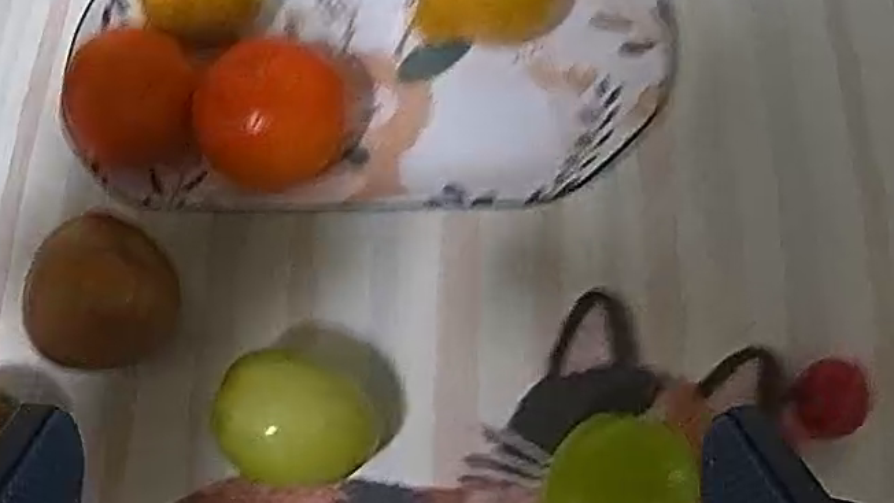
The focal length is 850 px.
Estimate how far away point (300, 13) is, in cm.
39.7
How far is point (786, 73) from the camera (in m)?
0.345
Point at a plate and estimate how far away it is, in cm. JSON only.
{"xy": [458, 125], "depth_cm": 35.7}
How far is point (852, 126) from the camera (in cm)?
33.0
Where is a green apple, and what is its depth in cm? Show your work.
Pixel: (291, 422)
Endpoints: (218, 390), (367, 460)
Span in the image = √((367 − 218)² + (460 − 390)²) = 165 px
Actual span ≈ 5.8 cm
Depth = focal length × actual span / span in the image = 850 × 5.8 / 165 = 29.9 cm
